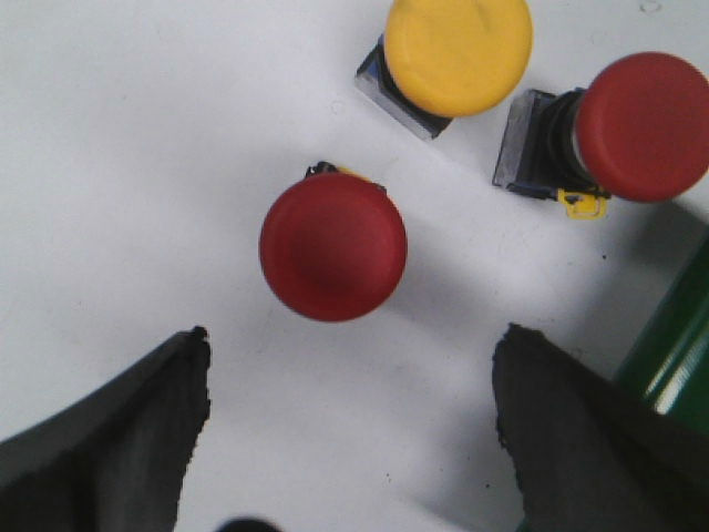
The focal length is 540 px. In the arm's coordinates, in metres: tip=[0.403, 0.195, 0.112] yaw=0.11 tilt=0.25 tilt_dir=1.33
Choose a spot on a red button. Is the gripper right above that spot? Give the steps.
Red button: at (644, 113)
Going straight down, the gripper lands at: (325, 293)
Gap right in the picture ≈ 0.077 m
Gap up in the picture ≈ 0.066 m
Picture right, in the arm's axes = (cos(yaw), sin(yaw)) = (cos(0.11), sin(0.11)) = (0.994, 0.110)
Picture up, in the arm's axes = (-sin(yaw), cos(yaw)) = (-0.110, 0.994)
Move = gap right × picture right + gap up × picture up = 0.077 × (0.994, 0.110) + 0.066 × (-0.110, 0.994) = (0.069, 0.074) m
Target = tip + move = (0.403, 0.195) + (0.069, 0.074) = (0.472, 0.269) m
Distance to move = √(0.069² + 0.074²) = 0.101 m
Lined up (within 0.02 m)? 0.101 ≥ 0.02, so no
